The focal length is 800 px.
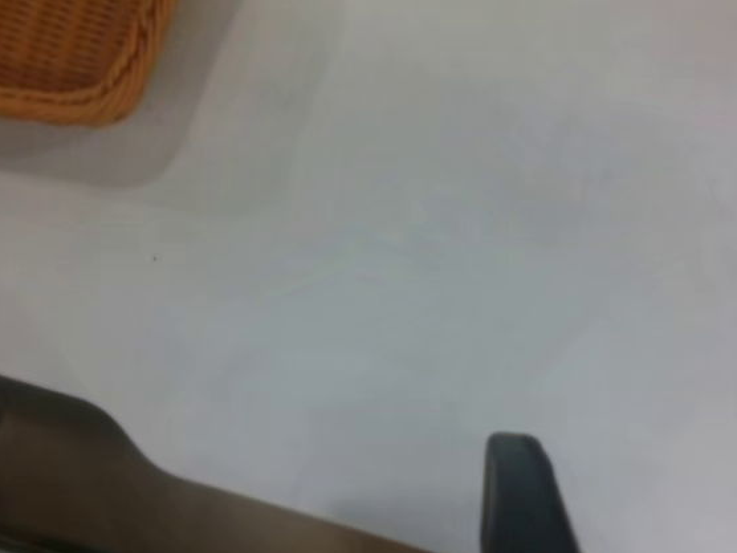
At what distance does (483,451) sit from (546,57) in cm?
42.2

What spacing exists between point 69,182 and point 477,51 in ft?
0.830

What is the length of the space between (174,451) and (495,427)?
0.578 feet

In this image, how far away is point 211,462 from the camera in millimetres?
433

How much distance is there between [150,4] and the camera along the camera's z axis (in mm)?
384

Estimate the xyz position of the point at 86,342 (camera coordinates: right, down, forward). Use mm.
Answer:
(-155, 37, 441)

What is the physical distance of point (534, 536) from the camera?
0.095m

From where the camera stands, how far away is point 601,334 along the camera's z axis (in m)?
0.465

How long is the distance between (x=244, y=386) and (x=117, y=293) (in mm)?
88

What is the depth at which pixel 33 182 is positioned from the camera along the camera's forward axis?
18.01 inches

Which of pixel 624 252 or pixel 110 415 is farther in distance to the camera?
pixel 624 252

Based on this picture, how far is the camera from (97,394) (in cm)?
43.6

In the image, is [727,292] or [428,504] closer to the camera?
[428,504]

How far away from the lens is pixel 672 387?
461 mm

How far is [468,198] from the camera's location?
47.6 centimetres

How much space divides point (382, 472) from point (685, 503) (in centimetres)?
16.7

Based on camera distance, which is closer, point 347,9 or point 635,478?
point 635,478

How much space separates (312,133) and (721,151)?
24.5 centimetres

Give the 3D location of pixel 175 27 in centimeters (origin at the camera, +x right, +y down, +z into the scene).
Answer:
(-11.5, -14.8, 48.2)

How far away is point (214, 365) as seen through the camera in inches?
17.49

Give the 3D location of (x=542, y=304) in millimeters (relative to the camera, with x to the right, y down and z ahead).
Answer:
(100, 16, 466)
